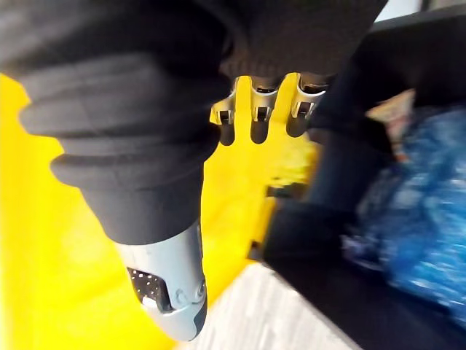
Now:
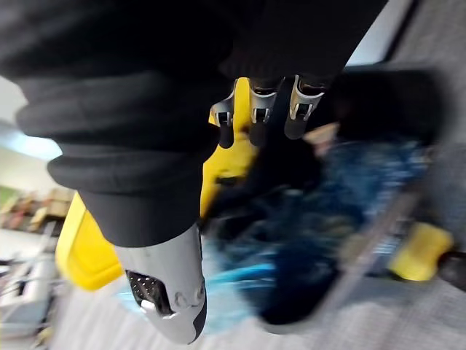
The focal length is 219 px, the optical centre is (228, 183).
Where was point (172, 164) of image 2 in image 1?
on the gripper
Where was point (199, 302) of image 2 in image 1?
on the gripper
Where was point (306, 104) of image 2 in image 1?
on the gripper
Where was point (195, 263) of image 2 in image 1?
on the gripper
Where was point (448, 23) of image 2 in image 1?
out of view
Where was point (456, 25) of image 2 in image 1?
out of view
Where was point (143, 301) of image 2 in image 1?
on the gripper
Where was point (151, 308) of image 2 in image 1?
on the gripper
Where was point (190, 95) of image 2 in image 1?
on the gripper
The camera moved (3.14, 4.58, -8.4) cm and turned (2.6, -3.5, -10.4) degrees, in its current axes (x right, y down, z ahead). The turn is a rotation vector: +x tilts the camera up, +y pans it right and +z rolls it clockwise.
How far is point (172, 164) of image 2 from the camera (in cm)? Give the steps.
Same point in image 1: it moves with the camera, so can't triangulate
Depth ≈ 5.1 cm
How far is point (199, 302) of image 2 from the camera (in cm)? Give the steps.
Same point in image 1: it moves with the camera, so can't triangulate
Depth ≈ 7.2 cm
